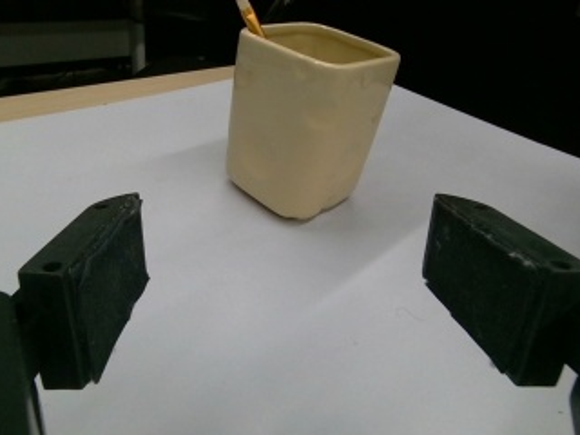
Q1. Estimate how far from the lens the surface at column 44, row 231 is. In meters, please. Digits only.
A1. 0.229

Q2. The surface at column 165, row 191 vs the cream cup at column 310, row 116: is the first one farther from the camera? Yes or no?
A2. Yes

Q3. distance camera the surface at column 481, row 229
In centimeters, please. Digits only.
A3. 8.8

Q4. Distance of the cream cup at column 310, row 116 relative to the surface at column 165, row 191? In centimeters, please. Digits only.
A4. 12.3

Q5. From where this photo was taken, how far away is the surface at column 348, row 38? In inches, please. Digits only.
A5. 10.9

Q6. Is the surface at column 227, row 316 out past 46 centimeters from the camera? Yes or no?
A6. No

